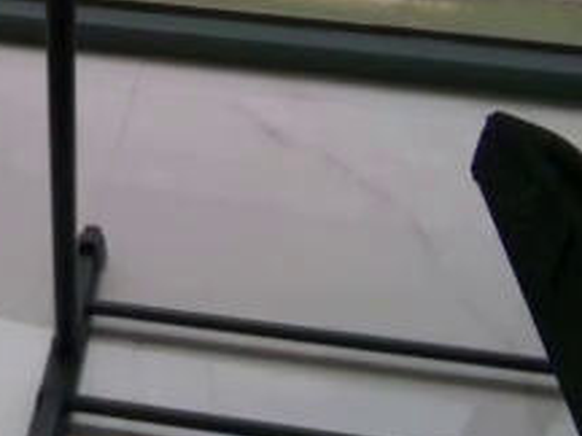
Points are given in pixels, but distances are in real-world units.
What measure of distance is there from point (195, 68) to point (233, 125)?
0.16 meters

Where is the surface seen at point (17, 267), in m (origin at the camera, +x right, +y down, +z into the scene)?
(-0.328, 0.062, 1.028)

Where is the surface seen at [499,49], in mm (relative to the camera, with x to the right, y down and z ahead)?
(323, -275, 1530)

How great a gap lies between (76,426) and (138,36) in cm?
74.1

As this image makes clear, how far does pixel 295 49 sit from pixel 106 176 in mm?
424

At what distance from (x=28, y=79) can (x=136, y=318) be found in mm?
531

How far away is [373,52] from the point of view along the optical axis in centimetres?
146.9

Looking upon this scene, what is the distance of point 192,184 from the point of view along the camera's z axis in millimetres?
1213

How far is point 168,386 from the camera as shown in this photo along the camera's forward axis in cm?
95.3

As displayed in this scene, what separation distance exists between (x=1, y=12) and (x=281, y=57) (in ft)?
1.54

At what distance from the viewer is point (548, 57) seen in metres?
1.53

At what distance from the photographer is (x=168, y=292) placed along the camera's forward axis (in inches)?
41.56

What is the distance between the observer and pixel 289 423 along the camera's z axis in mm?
951

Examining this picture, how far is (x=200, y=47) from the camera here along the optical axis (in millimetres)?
1441

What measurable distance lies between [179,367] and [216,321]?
70 millimetres

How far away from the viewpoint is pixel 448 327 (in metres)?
1.10

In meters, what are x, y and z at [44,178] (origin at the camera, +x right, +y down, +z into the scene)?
(-0.334, -0.052, 1.163)

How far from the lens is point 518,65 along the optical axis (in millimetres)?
1496
